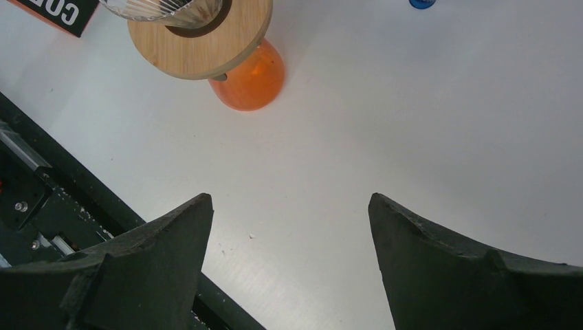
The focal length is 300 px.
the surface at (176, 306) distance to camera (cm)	10.2
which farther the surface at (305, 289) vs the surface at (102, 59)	surface at (102, 59)
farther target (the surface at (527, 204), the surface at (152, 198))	surface at (152, 198)
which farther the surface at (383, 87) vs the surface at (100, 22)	surface at (100, 22)
